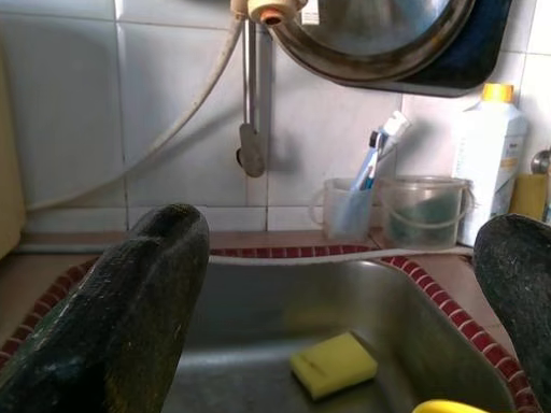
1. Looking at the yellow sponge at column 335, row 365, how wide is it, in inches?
Approx. 2.6 in
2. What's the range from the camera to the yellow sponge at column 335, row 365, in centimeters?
Approx. 55.2 cm
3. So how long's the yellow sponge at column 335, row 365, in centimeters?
Approx. 9.7 cm
